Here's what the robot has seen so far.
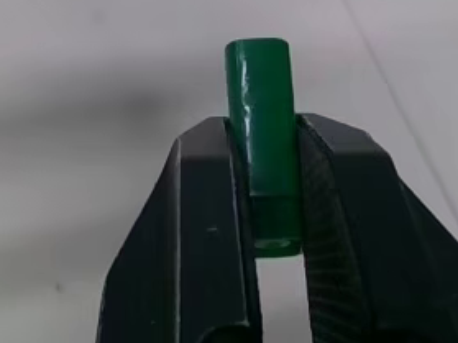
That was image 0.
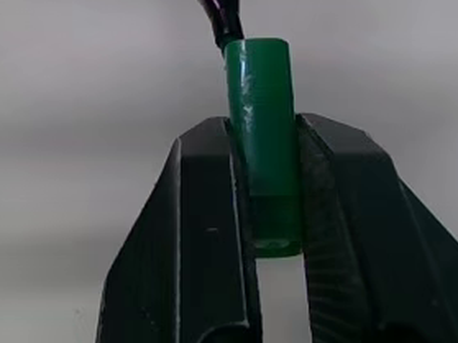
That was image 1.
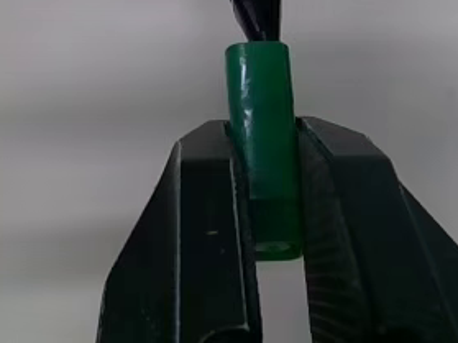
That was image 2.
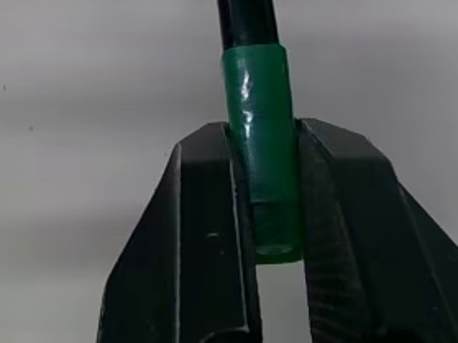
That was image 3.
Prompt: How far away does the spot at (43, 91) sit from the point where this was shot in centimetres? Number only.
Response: 19.0

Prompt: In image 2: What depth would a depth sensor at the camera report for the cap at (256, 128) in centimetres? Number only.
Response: 9.7

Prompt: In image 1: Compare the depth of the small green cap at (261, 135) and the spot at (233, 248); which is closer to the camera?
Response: spot at (233, 248)

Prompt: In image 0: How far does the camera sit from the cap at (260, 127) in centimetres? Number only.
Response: 9.7

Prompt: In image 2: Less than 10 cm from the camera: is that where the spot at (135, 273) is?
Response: Yes.

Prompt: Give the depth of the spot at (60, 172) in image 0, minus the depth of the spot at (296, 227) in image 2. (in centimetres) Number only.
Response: 9.4

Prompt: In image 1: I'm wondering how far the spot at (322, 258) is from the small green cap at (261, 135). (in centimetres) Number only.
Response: 2.4

